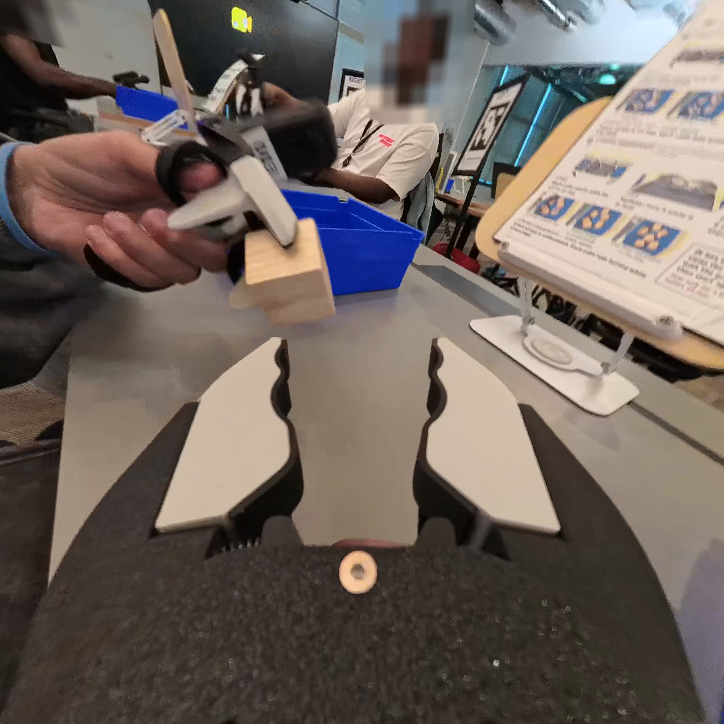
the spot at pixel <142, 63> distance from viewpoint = 127 inches.
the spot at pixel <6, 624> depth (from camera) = 7 inches.
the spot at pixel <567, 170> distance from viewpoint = 16 inches.
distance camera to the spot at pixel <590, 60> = 155 inches.
